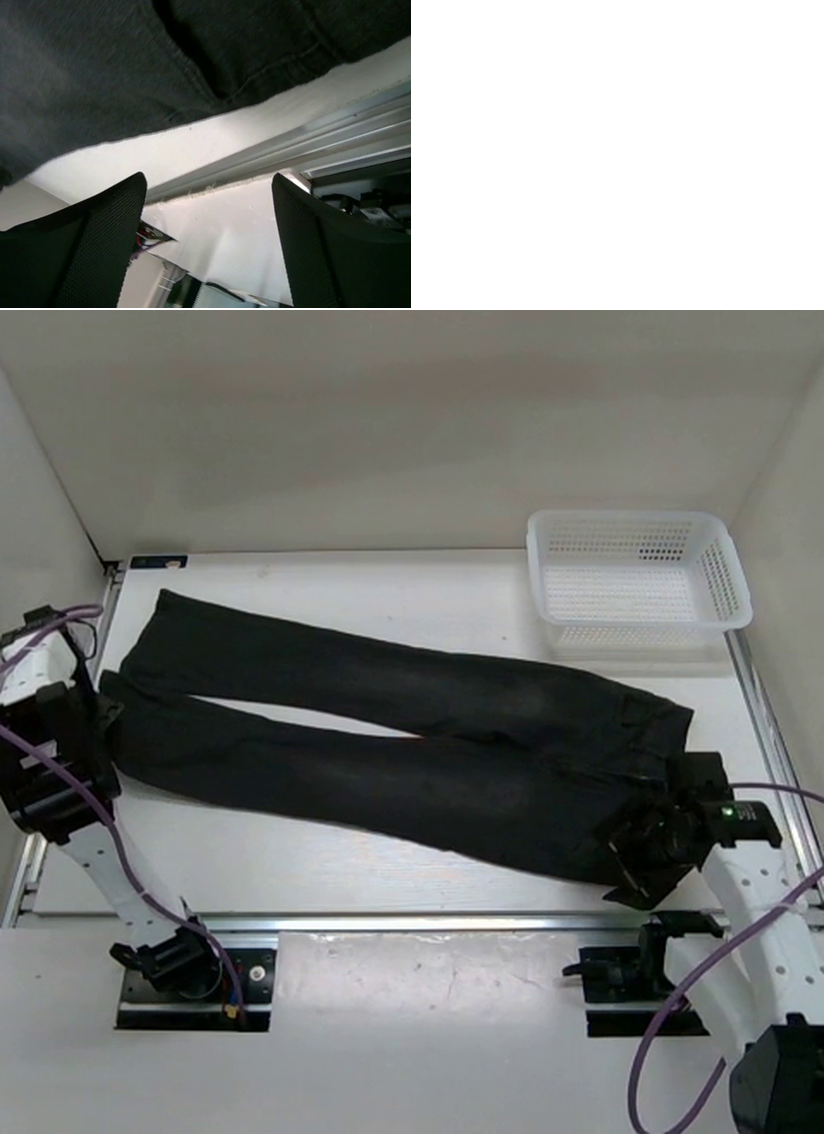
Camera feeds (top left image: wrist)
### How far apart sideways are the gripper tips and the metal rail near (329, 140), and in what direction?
8.0 cm right

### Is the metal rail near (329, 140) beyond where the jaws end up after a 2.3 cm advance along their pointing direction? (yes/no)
Yes

